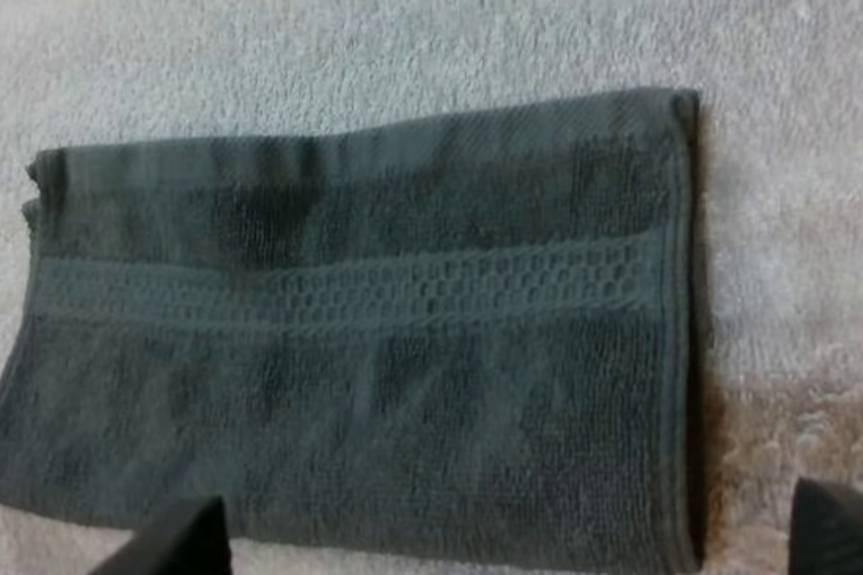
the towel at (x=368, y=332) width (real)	0.149 meters.
